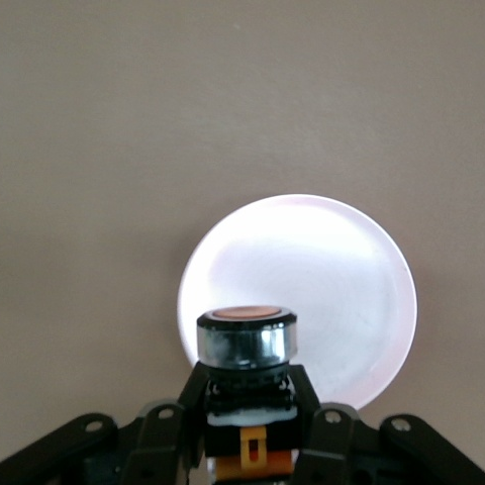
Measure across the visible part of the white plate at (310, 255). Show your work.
Actual size ≈ 18.4 cm
Opposite edges: (189, 260), (414, 326)
Size in the image = √((414 − 189)² + (326 − 260)²) = 234 px
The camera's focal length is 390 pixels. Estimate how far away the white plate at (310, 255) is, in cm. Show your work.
Distance from the camera = focal length × actual size / size in the image = 390 × 18.4 / 234 = 30.7 cm
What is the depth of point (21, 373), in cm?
33.6
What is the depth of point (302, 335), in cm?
32.2
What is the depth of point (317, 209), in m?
0.30
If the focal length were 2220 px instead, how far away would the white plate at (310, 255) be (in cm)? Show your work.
Distance from the camera = focal length × actual size / size in the image = 2220 × 18.4 / 234 = 174.6 cm
